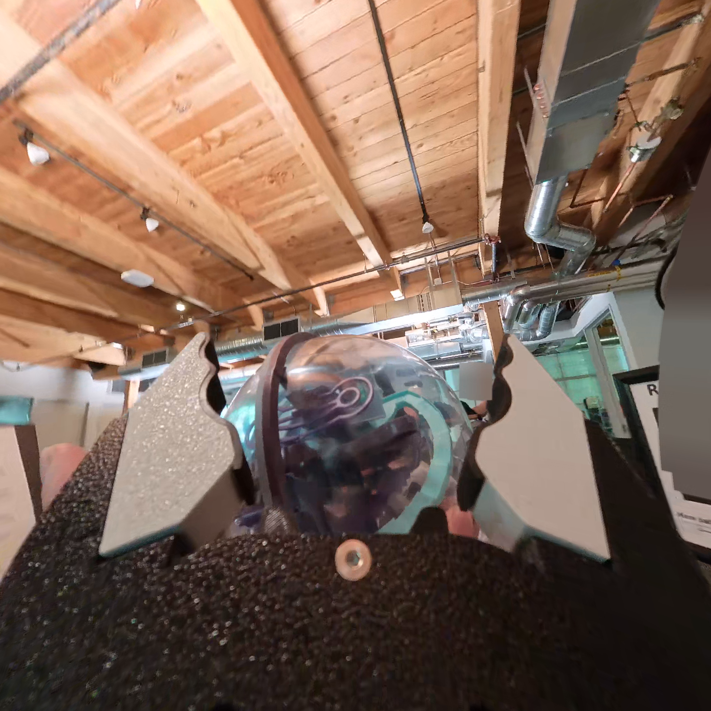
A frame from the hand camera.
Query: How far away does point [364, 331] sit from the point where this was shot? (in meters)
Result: 4.294
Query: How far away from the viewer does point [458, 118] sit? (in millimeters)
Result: 2330
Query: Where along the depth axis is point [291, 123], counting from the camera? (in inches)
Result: 74.4
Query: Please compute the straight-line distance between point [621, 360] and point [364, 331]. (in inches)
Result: 144.8
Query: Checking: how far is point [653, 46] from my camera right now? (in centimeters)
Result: 197.1
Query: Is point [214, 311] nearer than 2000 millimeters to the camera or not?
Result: no
